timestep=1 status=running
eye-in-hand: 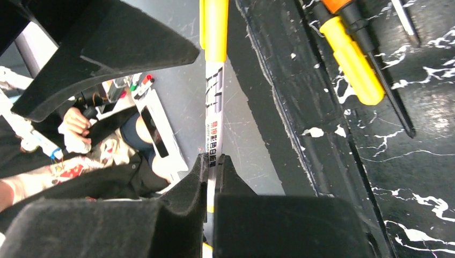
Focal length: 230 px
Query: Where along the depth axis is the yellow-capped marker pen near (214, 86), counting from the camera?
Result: ~0.123 m.
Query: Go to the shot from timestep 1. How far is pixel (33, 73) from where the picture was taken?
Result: ~1.699 m.
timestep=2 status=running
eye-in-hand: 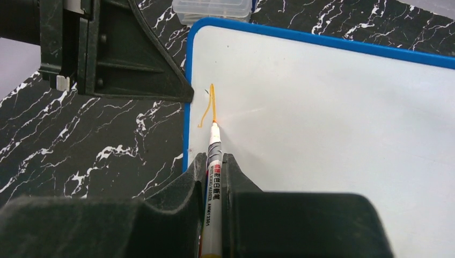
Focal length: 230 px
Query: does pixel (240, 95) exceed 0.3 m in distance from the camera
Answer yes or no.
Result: No.
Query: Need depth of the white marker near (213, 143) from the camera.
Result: ~0.168 m.
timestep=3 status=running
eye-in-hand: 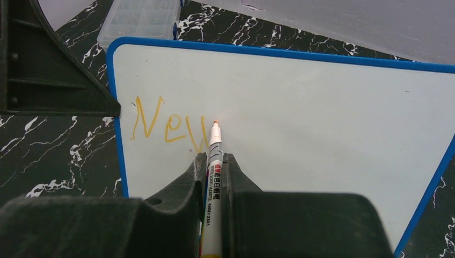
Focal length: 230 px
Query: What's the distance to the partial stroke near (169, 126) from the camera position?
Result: ~0.211 m.
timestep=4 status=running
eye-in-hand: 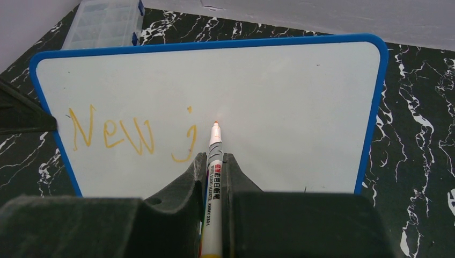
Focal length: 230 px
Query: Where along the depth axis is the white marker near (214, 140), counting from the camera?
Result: ~0.175 m.
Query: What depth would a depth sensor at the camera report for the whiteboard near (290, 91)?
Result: ~0.194 m.
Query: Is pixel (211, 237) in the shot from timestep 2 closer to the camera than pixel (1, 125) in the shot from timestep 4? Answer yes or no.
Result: Yes.
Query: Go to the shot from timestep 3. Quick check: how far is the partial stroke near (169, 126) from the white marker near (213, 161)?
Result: ~0.096 m.
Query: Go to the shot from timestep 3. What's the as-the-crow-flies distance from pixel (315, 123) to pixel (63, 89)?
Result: ~0.206 m.
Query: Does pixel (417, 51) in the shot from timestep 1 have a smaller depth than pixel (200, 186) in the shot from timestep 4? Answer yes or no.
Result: No.
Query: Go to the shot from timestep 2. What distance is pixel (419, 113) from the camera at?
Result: ~0.140 m.
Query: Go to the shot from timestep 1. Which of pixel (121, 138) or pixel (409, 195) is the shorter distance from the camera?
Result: Pixel (409, 195).
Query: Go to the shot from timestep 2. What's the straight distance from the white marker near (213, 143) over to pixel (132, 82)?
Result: ~0.077 m.
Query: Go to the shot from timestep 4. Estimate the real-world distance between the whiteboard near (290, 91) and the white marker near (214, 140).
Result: ~0.076 m.
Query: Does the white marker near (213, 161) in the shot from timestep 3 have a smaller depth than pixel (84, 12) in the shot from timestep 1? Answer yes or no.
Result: Yes.
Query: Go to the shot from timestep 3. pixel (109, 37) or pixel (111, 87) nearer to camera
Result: Pixel (111, 87).
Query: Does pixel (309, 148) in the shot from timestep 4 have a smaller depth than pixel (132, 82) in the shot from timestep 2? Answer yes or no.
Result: No.
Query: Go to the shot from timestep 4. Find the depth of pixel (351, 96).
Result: ~0.193 m.
